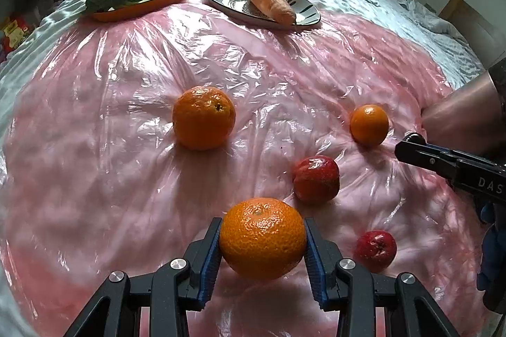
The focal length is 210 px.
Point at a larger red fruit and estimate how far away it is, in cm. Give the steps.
Location: (316, 179)
Endpoints: (316, 155), (316, 205)
Size in pixels = 205 - 155 = 50 px
Real size ≈ 3.4 cm
Depth = focal length · real size / size in pixels = 210 · 3.4 / 50 = 14.3 cm
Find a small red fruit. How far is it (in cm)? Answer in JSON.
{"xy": [376, 246], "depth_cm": 12.6}
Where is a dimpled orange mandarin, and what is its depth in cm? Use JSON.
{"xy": [262, 238], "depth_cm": 9.0}
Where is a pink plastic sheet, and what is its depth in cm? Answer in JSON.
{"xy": [121, 142], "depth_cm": 12.3}
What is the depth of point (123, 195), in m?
0.11
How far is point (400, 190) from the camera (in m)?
0.17
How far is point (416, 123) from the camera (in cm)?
23.5
